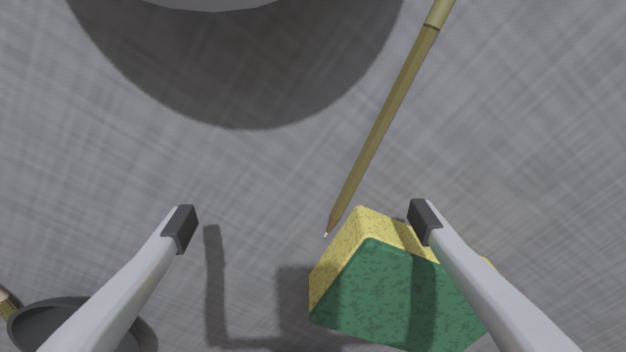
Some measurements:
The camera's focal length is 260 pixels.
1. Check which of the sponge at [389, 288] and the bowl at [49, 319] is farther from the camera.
bowl
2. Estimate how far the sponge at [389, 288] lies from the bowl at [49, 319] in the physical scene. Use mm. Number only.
250
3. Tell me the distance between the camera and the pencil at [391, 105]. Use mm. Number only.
126
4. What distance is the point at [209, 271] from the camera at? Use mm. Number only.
184
